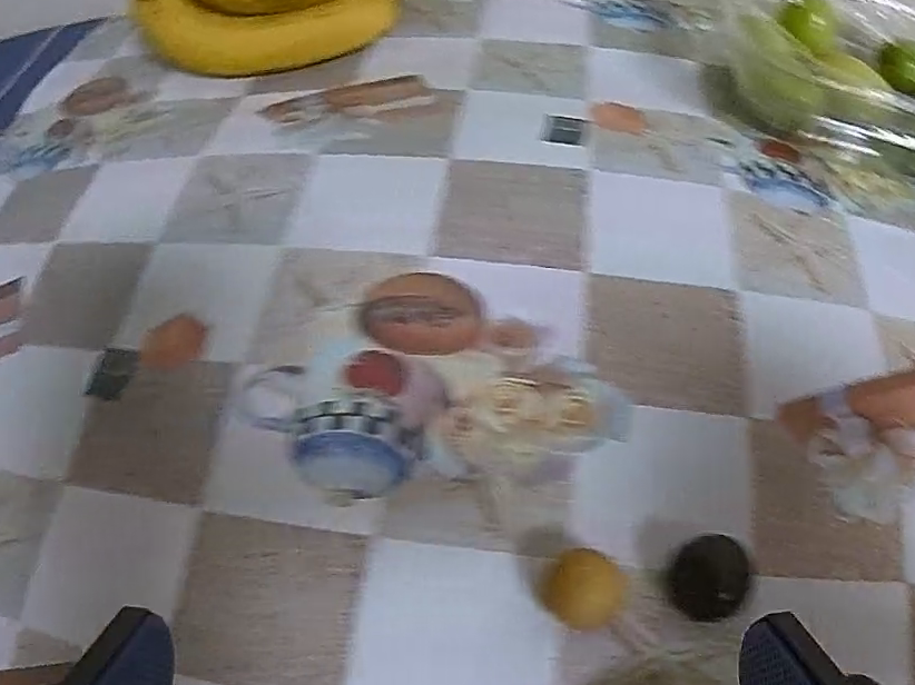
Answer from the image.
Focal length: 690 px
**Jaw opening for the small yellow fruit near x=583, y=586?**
Something like 27 millimeters.

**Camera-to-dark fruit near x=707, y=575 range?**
It's about 199 millimeters away.

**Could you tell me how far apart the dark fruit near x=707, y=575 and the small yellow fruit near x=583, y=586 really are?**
Around 40 millimeters, point to point.

